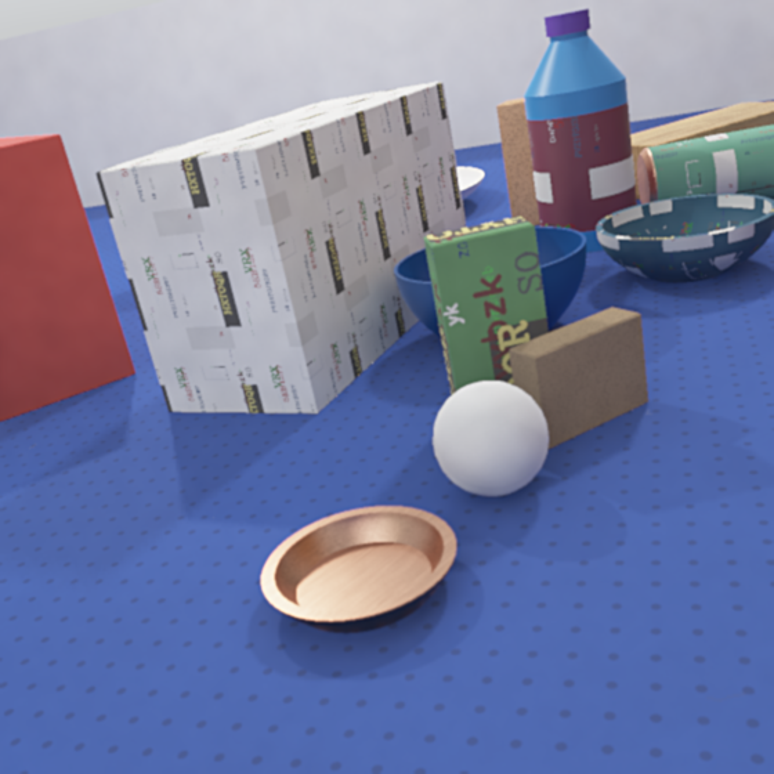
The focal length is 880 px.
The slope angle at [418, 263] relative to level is 84°.
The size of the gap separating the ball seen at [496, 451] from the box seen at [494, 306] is 3cm.
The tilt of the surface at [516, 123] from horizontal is 90°.
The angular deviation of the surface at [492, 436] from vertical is 27°.
